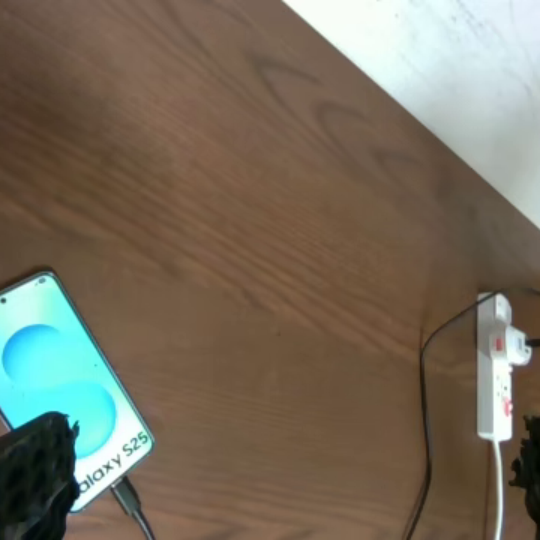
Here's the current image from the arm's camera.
To line the gripper up with the small rectangular smartphone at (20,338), it needs to move 17cm left.
The small rectangular smartphone lies ahead of the gripper tips, along the gripper axis, by 18cm.
